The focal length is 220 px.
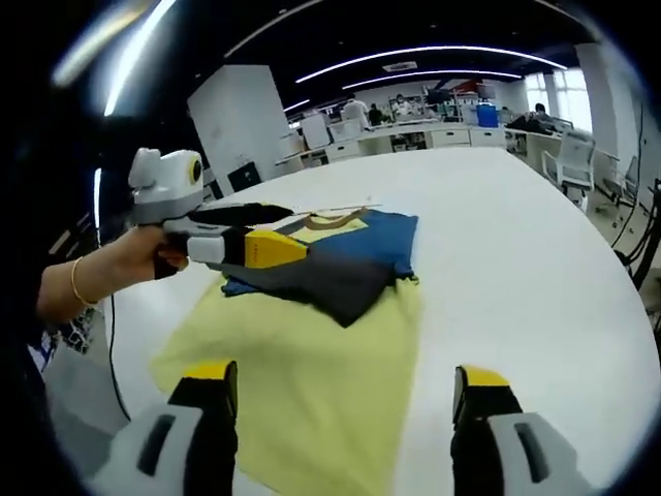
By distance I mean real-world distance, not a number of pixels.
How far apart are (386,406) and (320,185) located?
688 millimetres

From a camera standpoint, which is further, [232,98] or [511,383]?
[232,98]

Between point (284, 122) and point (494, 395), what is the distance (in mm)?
3777

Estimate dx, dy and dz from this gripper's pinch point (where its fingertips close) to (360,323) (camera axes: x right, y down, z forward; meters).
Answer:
(0.008, 0.003, 0.083)

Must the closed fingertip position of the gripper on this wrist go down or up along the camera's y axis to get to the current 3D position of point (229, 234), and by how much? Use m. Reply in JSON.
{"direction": "up", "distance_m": 0.077}

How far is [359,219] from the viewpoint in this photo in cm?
38.2

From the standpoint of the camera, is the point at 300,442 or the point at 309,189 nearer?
the point at 300,442

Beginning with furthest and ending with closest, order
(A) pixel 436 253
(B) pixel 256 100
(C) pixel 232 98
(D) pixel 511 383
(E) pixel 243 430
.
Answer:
1. (B) pixel 256 100
2. (C) pixel 232 98
3. (A) pixel 436 253
4. (E) pixel 243 430
5. (D) pixel 511 383

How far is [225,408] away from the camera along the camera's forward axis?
0.064m

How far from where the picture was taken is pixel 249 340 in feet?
0.754

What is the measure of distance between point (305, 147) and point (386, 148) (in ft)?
7.394

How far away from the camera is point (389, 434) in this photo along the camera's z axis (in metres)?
0.118

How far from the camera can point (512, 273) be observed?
0.194 meters

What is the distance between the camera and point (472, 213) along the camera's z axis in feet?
1.031

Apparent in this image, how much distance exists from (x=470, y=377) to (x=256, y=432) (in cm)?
17.2

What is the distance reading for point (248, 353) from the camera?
214 mm

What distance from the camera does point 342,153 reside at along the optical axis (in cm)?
213.8

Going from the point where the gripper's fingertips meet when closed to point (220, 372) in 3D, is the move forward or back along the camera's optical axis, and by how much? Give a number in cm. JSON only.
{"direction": "back", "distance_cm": 4.5}

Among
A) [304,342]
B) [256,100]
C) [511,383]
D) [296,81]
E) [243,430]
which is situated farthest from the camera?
[296,81]

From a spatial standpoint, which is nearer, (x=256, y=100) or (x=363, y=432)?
(x=363, y=432)

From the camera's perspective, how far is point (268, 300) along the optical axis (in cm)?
28.1

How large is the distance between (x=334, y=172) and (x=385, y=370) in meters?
0.817

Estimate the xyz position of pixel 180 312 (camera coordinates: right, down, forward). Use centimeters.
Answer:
(-30.8, 9.0, 32.6)

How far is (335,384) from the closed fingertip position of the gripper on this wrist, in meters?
0.060

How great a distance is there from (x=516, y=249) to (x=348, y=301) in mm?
231

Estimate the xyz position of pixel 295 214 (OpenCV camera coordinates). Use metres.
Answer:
(-0.114, -0.128, 0.528)

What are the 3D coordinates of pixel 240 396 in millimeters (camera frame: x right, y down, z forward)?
(-100, 129, 170)
